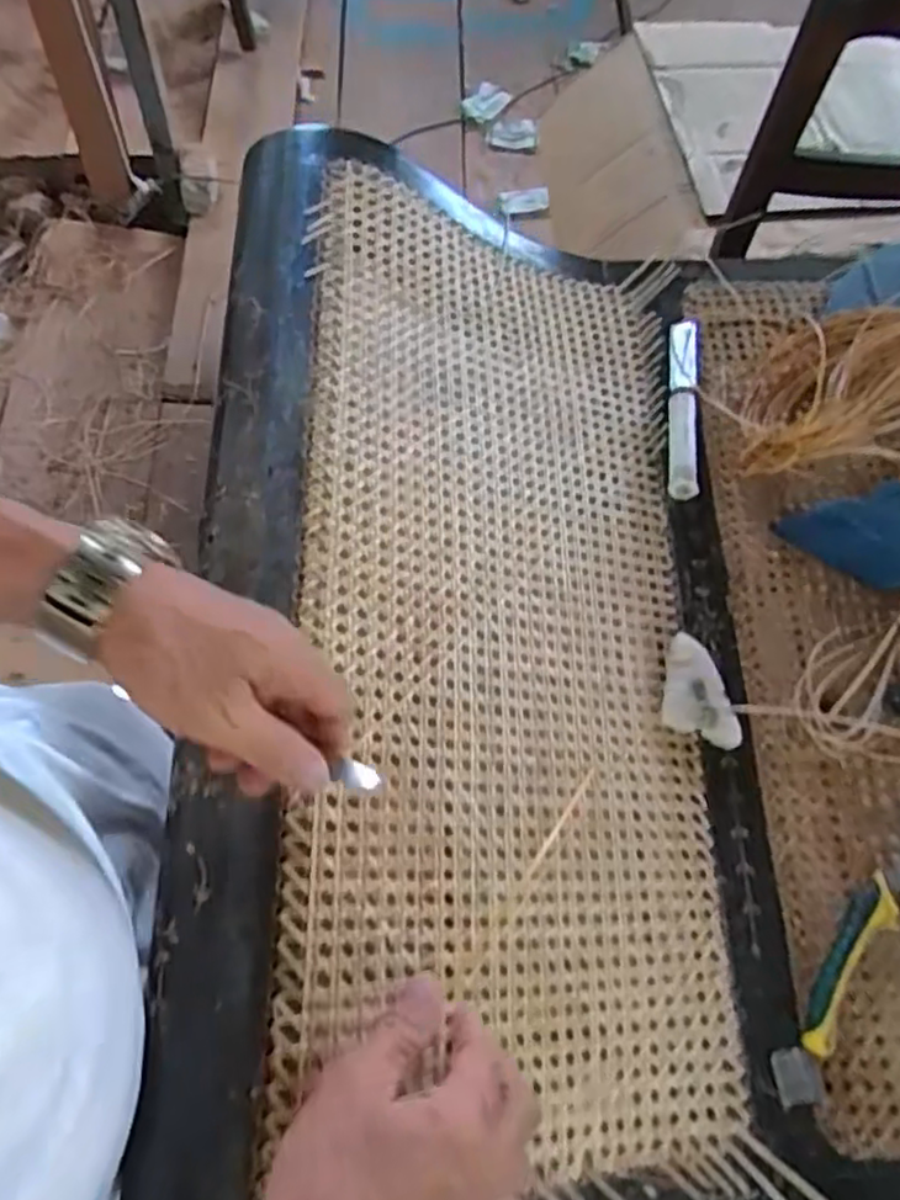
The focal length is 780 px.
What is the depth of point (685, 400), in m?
0.660
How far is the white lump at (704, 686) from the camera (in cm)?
57.1
